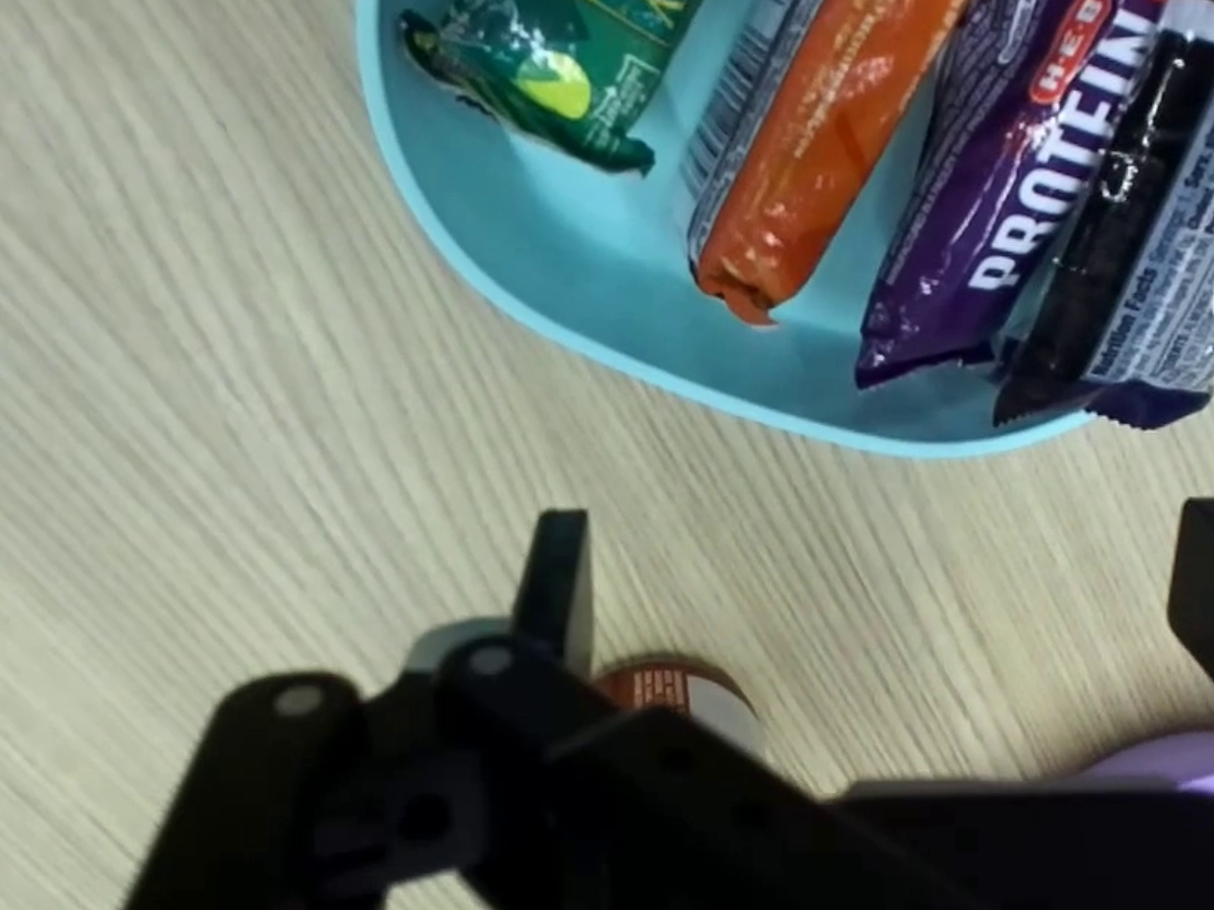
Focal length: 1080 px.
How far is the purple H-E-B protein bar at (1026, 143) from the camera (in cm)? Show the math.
Real size ~ 3.3 cm
Endpoints: (935, 104), (1092, 172)
Size in pixels = sqrt((1092 - 935)**2 + (172 - 104)**2) = 171 px
Depth = focal length * real size / size in pixels = 1080 * 3.3 / 171 = 20.8 cm
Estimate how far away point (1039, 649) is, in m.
0.304
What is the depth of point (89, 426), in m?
0.258
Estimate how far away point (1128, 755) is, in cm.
31.6
